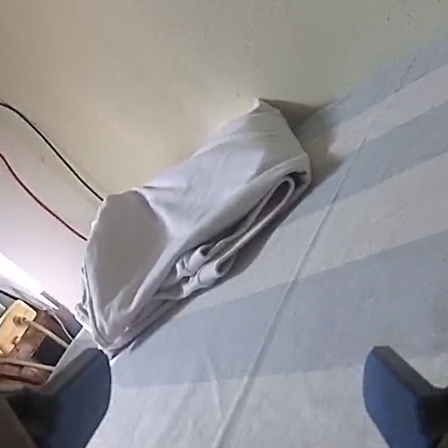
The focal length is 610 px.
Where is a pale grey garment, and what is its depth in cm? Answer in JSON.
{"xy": [178, 260], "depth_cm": 42.1}
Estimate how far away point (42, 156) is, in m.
0.78
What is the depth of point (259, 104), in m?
0.55
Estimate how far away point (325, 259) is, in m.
0.30
